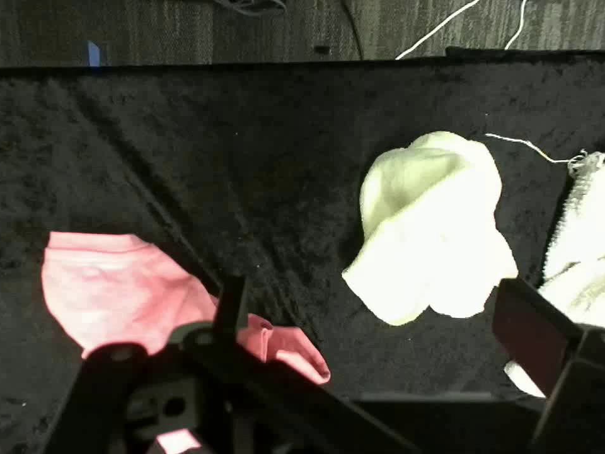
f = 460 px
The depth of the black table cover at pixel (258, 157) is 35.8 centimeters.
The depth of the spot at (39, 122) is 31.3 centimeters.
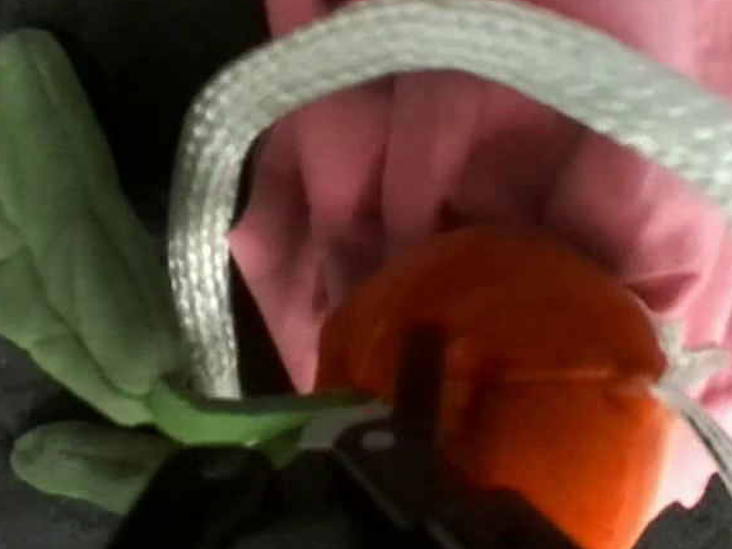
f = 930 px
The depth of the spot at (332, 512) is 11.5 centimeters.
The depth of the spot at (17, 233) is 20.1 centimeters.
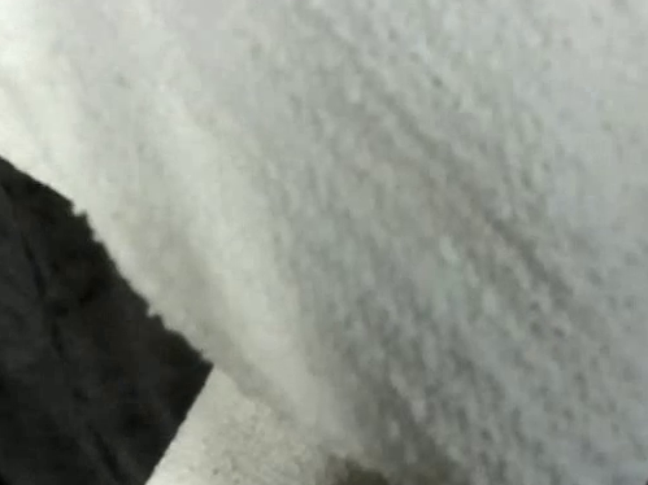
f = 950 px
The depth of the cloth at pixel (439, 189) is 12.3 centimeters.
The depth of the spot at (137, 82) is 13.4 centimeters.
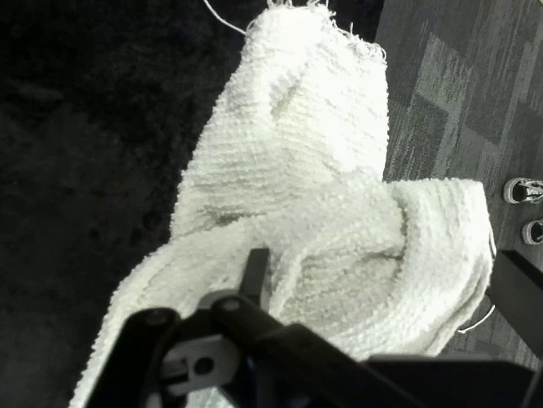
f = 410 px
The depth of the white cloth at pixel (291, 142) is 21.2 centimeters.
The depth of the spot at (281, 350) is 8.9 centimeters.
